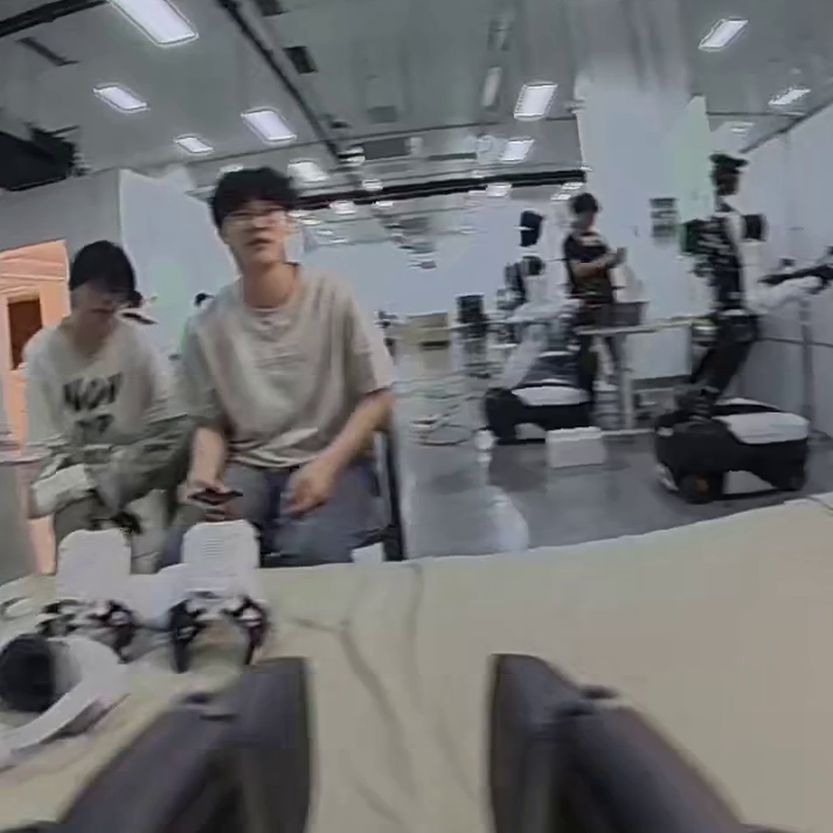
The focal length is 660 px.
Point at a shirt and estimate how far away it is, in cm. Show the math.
Position in the image: (279, 377)
Opposite edges: (211, 425), (353, 295)
Apparent size = √((353 - 211)² + (425 - 295)²) = 193 px
Actual size ≈ 50.2 cm
Distance = focal length · actual size / apparent size = 660 · 50.2 / 193 = 171.7 cm
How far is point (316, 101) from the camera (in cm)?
777.5
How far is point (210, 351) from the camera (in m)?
1.640
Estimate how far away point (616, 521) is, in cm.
260.8
